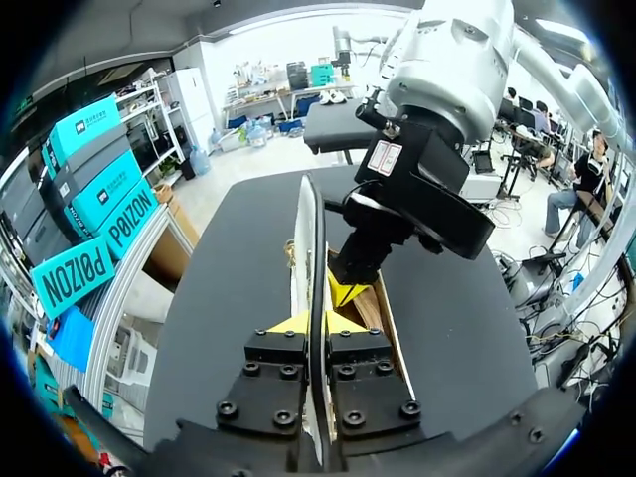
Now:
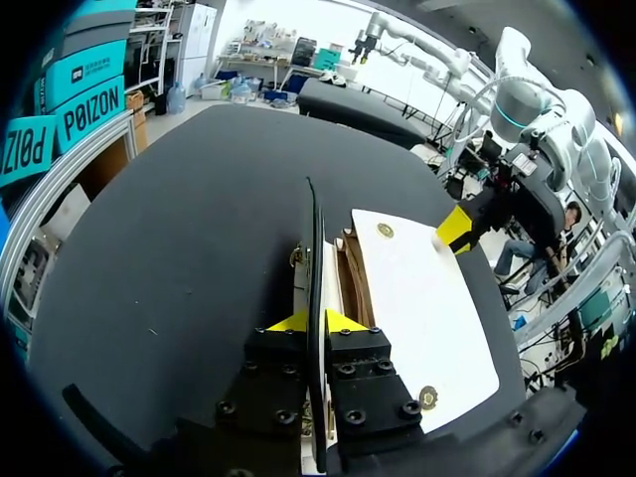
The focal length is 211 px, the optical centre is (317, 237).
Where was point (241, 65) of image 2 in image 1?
[247, 108]
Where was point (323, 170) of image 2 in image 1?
[330, 233]
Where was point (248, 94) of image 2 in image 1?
[265, 134]
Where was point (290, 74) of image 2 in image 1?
[295, 100]
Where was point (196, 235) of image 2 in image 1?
[250, 318]
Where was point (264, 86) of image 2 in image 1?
[277, 120]
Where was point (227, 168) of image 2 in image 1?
[258, 258]
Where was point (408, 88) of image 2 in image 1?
hidden
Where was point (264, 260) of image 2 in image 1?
hidden
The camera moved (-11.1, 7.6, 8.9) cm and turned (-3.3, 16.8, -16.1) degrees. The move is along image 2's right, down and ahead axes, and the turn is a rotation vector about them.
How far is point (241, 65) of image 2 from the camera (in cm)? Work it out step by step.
In image 1: (247, 108)
Lens distortion: too large to triangulate
Depth by eye ≈ 301.2 cm
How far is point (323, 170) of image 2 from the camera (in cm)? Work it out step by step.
In image 1: (330, 233)
Lens distortion: small
With the camera's turn undone = (330, 233) rotated by (3.3, -16.8, 16.1) degrees = (270, 216)
Shift in x = 270 - 323 = -53 px
Pixels from centre = 270 - 317 = -47 px
Depth = (focal length * move right - pixels from centre * move ahead) / shift = (211 * (-11.1) - (-47) * 8.9) / (-53) = (-2342.1 - (-418.3)) / (-53) = -1923.8 / (-53) = 36.3 cm
